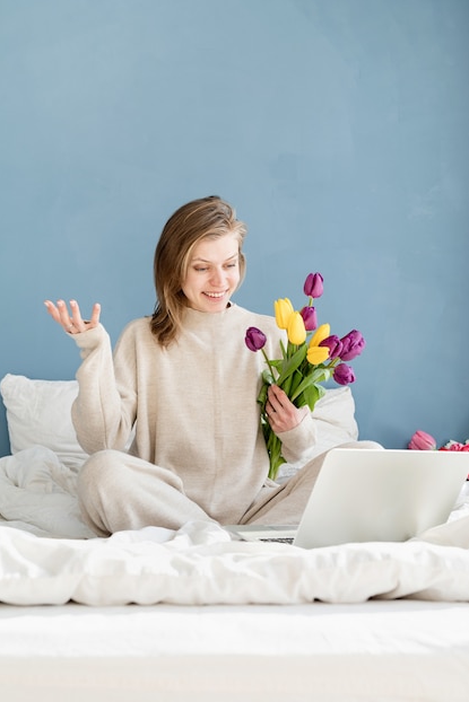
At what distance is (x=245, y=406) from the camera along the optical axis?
2.48 metres

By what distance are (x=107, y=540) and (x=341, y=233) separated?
2.48 meters

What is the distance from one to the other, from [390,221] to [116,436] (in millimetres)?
1860

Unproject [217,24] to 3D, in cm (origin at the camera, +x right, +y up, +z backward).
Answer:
(-6, 122, -369)

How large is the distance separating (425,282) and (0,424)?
5.52 feet

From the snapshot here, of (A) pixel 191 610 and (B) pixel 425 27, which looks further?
(B) pixel 425 27

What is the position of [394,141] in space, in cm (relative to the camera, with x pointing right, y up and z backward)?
(62, 81, -384)

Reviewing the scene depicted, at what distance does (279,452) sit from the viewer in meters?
2.47

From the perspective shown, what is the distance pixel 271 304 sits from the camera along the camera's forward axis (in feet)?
12.1

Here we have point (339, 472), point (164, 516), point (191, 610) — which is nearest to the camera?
point (191, 610)

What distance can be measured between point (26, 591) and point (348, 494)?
668 mm

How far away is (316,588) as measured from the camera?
44.4 inches

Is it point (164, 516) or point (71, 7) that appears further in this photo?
point (71, 7)

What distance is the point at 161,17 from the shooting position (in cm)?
364

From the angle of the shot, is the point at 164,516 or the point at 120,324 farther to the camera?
the point at 120,324

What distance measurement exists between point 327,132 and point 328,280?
1.85ft

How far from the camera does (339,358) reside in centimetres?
220

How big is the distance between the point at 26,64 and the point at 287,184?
3.40ft

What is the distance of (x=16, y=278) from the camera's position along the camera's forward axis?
137 inches

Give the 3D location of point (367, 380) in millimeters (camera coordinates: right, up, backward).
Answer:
(507, -114, -3782)

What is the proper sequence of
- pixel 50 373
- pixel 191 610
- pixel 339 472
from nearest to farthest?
1. pixel 191 610
2. pixel 339 472
3. pixel 50 373

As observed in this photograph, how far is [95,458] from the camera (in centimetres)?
206

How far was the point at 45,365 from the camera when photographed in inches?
137
